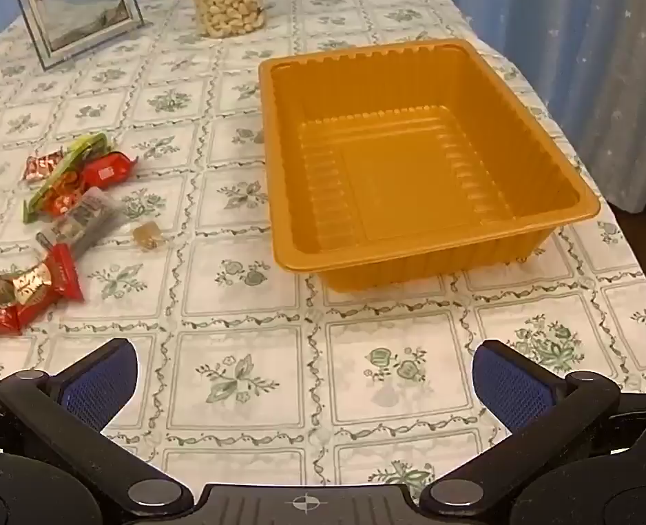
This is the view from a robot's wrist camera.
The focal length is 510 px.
Seen from the camera, the point at <607, 229> lies at a depth of 37 centimetres.
The point at <186, 401> appears at a camera distance of 31 centimetres.
Taking depth into account, the point at <116, 158> and the point at <607, 229> are 43 centimetres apart.
Measured in 3D, the distance from the point at <191, 400> to the point at <39, 12> is 59 centimetres.
In camera coordinates, the point at <284, 296> has a depth of 36 centimetres.
The scene depth at the point at <191, 400> is 31 centimetres.
